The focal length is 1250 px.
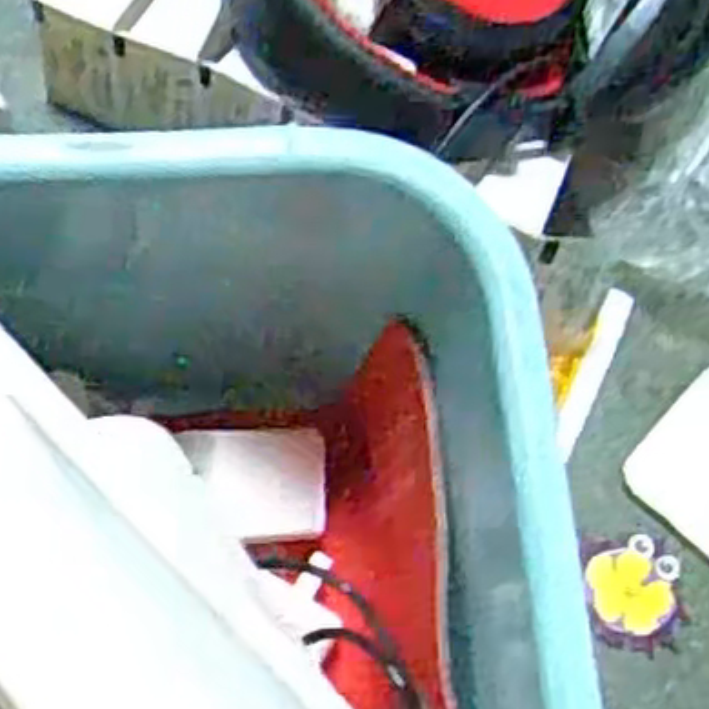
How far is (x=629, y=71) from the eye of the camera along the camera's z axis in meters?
0.458

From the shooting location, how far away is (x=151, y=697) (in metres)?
0.299

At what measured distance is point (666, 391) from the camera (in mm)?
473

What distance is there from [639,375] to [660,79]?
110 mm

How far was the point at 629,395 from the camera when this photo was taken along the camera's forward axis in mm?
473

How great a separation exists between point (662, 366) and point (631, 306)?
0.028 metres

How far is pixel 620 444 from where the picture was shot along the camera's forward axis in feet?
1.529

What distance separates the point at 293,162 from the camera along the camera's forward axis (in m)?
0.299

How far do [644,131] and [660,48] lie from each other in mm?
31

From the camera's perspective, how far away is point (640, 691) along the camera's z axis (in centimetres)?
44.1

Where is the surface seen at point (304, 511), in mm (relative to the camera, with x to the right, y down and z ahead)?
(-17, 51, 409)

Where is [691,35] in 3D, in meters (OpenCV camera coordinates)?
(0.126, -0.120, 0.476)

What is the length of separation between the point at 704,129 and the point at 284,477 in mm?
223

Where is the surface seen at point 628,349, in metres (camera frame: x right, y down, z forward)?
(0.102, -0.002, 0.481)

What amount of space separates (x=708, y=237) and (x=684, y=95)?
56mm

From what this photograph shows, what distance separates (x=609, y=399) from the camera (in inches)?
18.62

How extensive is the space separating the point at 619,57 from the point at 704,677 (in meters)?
0.217

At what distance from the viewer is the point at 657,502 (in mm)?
459
